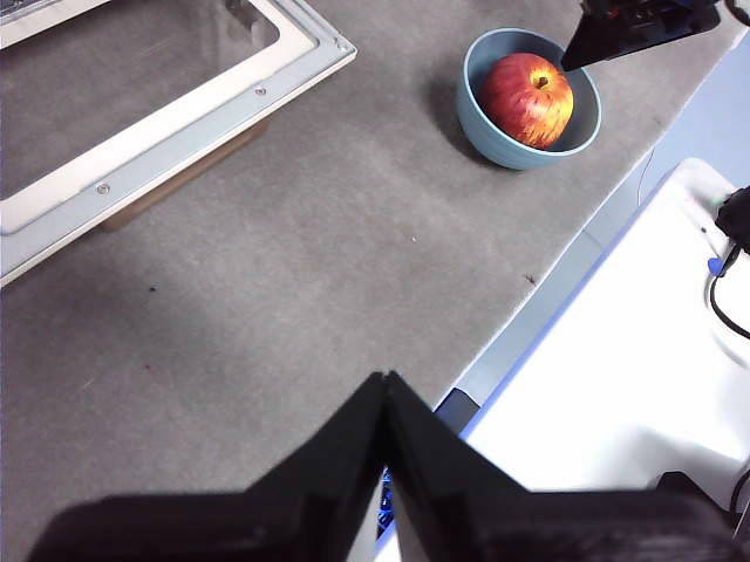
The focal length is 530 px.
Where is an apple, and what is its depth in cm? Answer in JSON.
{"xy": [524, 94], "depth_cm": 39.9}
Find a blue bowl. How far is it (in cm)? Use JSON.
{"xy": [509, 152], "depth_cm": 41.1}
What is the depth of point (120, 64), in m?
0.39
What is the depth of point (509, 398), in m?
0.38
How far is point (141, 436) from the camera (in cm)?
30.8
